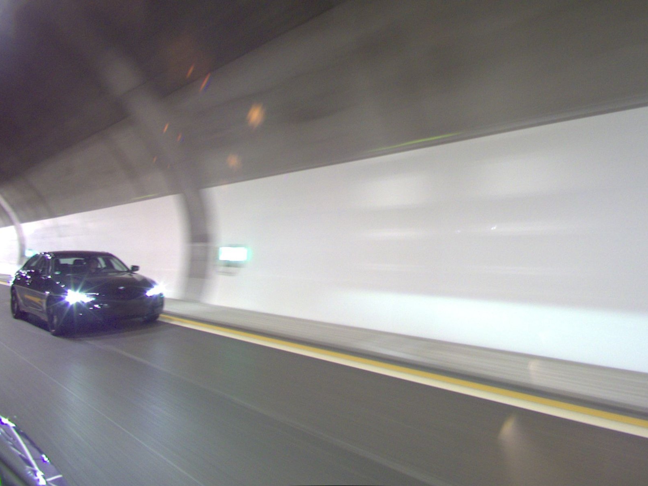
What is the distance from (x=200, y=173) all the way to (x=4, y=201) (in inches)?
797

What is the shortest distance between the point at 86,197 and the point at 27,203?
7.97 metres

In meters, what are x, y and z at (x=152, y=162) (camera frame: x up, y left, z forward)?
(2.27, 4.95, 11.90)

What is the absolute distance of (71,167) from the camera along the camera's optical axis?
15.6m

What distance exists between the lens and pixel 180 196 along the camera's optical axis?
11.7 m

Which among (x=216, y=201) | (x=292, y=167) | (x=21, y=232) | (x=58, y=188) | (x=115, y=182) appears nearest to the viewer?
(x=292, y=167)

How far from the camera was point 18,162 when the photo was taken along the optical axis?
18340mm

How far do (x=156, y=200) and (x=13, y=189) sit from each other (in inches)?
550

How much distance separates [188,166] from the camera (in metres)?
10.9

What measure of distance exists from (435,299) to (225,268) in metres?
6.00

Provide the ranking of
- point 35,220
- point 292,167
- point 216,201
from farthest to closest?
1. point 35,220
2. point 216,201
3. point 292,167

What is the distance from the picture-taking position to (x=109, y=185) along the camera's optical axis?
14.5 meters

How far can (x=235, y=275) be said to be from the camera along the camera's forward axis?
33.4ft

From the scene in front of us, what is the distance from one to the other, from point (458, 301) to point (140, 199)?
11118 mm

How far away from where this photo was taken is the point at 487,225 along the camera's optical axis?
5.94 m

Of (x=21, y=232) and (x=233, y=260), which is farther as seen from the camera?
(x=21, y=232)

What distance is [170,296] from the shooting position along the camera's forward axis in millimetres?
12182

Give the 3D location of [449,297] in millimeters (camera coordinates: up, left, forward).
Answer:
(-824, -1960, 6233)

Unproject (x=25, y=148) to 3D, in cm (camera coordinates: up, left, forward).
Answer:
(366, 1179, 1654)

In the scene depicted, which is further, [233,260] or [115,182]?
[115,182]

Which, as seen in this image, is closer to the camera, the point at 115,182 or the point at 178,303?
the point at 178,303

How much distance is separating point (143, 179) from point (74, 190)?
596 cm

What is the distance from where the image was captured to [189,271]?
11.7 m
